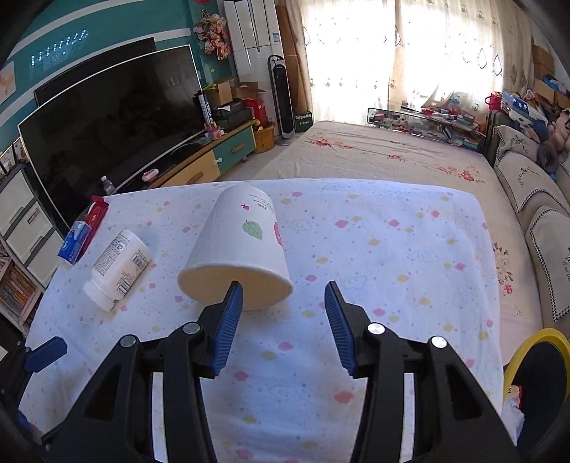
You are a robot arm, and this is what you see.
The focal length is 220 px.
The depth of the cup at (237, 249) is 12.5 centimeters.
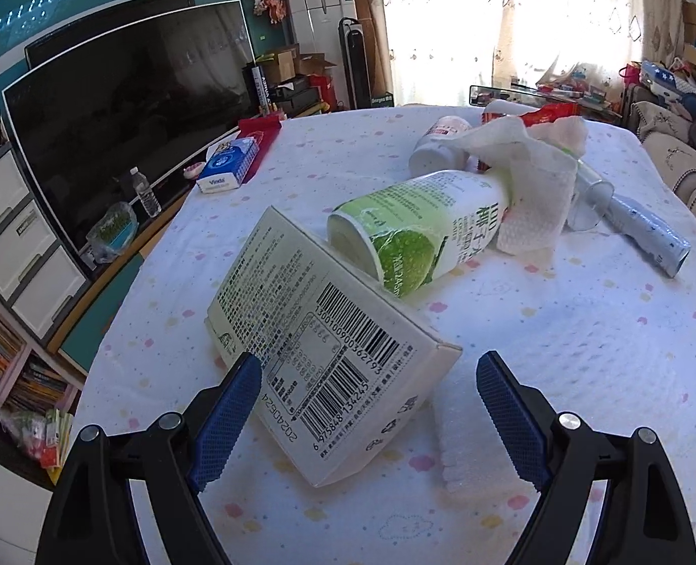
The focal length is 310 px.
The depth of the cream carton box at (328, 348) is 11.1 centimeters.
